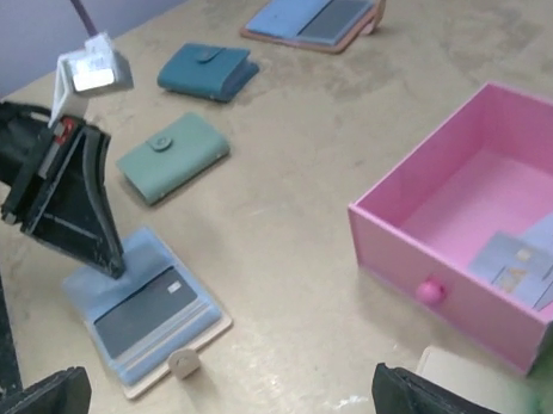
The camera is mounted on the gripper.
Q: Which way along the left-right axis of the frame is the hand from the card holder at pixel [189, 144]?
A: Right.
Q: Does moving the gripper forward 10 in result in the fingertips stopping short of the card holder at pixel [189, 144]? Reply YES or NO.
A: YES.
